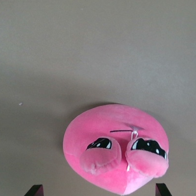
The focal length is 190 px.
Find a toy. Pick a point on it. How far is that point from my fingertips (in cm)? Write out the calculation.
Where the fingertips would meet: pixel (99, 187), depth: about 16.4 cm
Toy: pixel (116, 147), depth: about 23.7 cm
Ahead = object depth - fingertip depth = 23.7 - 16.4 = 7.3 cm
Right of the fingertips: about 1.6 cm
Down from the fingertips: about -2.4 cm
Total distance = sqrt(ahead^2 + right^2 + down^2) = sqrt(7.3^2 + 1.6^2 + (-2.4)^2) = 7.8 cm
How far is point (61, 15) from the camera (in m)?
0.36
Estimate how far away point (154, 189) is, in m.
0.44
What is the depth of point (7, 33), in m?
0.37
